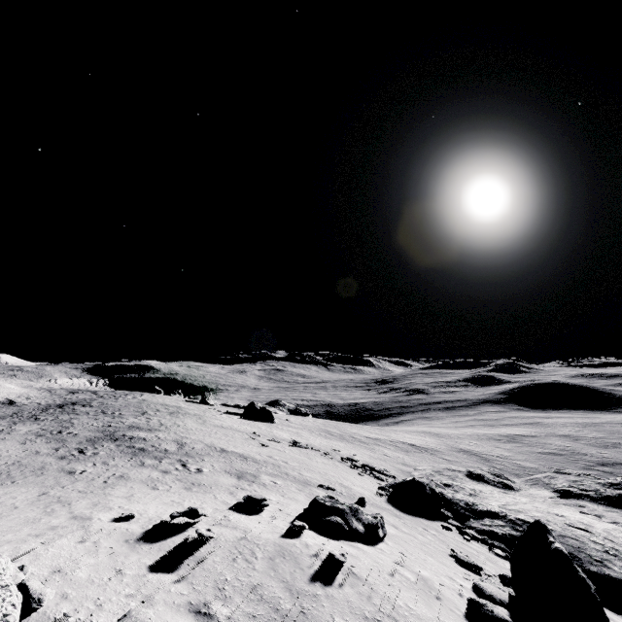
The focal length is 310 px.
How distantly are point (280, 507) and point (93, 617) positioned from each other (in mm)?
8842

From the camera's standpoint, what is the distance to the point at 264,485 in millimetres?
16938

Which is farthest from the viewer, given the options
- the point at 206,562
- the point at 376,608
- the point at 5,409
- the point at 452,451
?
the point at 452,451

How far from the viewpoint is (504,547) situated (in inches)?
691

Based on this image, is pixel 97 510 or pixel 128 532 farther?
pixel 97 510

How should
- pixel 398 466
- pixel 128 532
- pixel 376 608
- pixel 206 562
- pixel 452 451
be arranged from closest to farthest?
pixel 376 608 < pixel 206 562 < pixel 128 532 < pixel 398 466 < pixel 452 451

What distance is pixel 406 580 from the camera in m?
8.77

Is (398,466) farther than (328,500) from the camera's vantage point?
Yes

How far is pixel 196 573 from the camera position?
718cm

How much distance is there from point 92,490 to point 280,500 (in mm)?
8125

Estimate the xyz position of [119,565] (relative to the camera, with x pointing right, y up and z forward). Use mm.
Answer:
(-4248, -5625, 6883)

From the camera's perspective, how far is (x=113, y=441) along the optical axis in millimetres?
23844

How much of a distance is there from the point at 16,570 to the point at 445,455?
172 ft

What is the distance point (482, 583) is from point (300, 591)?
662cm

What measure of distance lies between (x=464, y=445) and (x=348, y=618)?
59766 millimetres

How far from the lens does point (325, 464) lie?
2841cm

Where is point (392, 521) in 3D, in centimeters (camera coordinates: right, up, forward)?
(411, -1065, 1573)

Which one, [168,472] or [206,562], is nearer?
[206,562]

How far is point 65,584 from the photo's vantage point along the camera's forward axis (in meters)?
5.75

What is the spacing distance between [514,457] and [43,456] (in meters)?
60.1

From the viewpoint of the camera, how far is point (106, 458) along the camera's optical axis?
19.2 m

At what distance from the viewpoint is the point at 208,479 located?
54.5ft

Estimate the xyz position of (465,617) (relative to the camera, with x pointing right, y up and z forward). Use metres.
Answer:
(3.90, -7.77, 7.88)
